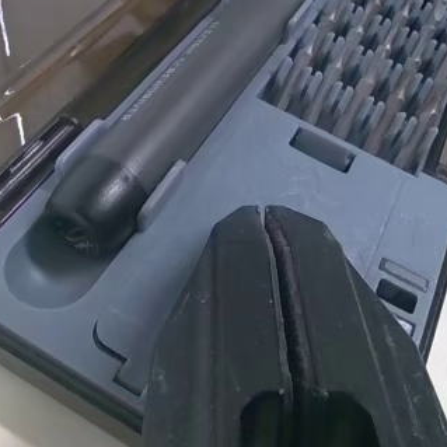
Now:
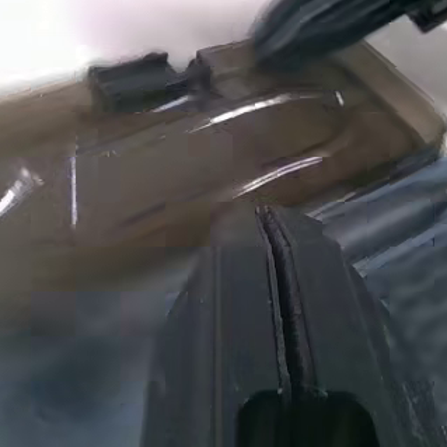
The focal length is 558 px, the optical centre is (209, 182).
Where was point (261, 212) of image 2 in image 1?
on the gripper
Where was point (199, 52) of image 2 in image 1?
out of view
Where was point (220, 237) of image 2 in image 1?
on the gripper
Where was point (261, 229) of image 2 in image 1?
on the gripper
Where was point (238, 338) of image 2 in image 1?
on the gripper
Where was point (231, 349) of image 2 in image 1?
on the gripper
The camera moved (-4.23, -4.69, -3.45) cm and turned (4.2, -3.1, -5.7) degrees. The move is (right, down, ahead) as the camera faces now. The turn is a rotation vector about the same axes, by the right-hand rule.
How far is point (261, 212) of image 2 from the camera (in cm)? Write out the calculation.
Same point in image 1: it moves with the camera, so can't triangulate
Estimated depth ≈ 9.0 cm
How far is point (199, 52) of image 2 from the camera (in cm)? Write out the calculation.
Same point in image 1: out of view, so can't triangulate
Estimated depth ≈ 23.7 cm
